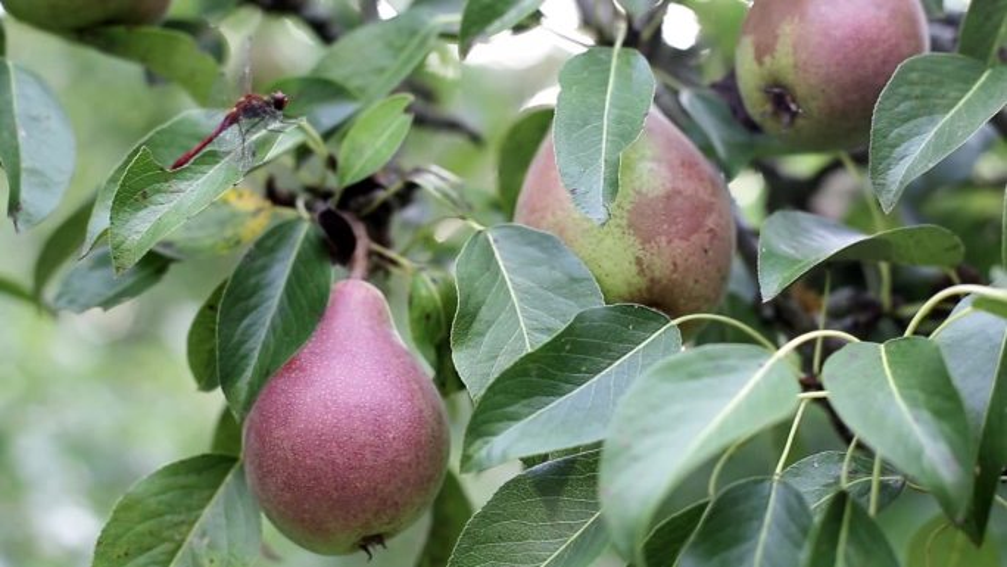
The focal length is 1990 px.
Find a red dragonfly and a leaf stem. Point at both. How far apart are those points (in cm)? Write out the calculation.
Red dragonfly: pixel (237, 115), depth ≈ 63.9 cm
Leaf stem: pixel (728, 323), depth ≈ 63.8 cm
Gap in the image plane ≈ 17.1 cm
Depth gap = 63.9 - 63.8 = 0.1 cm
Total distance = sqrt(gap in the image plane^2 + depth gap^2) = sqrt(17.1^2 + 0.1^2) = 17.1 cm
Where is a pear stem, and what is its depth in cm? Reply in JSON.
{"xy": [359, 249], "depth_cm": 69.0}
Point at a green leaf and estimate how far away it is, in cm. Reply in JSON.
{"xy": [567, 385], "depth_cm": 56.8}
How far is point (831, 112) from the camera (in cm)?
66.9
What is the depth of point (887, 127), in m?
0.617
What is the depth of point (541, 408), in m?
0.561
